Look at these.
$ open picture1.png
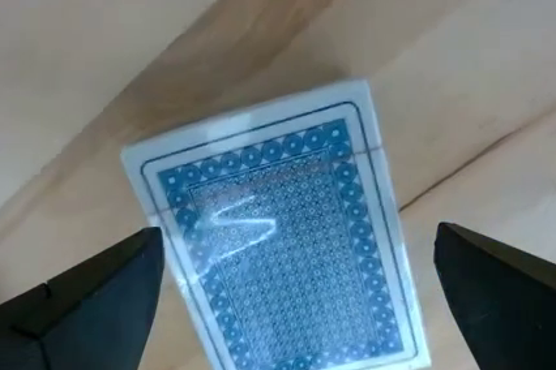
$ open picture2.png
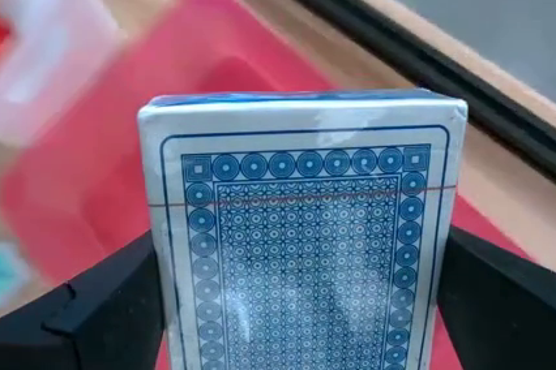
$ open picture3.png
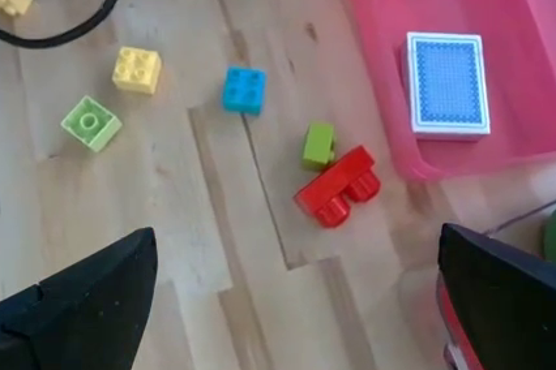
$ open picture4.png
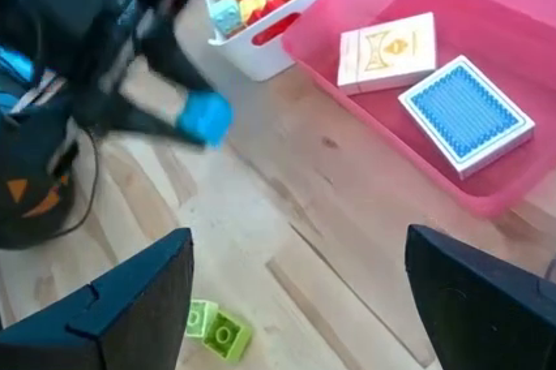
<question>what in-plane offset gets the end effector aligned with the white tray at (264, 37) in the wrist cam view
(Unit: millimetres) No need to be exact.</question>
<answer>In the wrist camera view, aligning the jaws with the white tray at (264, 37) takes a move of 16 mm to the left and 37 mm up.</answer>
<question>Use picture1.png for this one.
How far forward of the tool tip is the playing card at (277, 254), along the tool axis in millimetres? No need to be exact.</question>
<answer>Along where the gripper points, the separation between its tips and the playing card at (277, 254) is 11 mm.</answer>
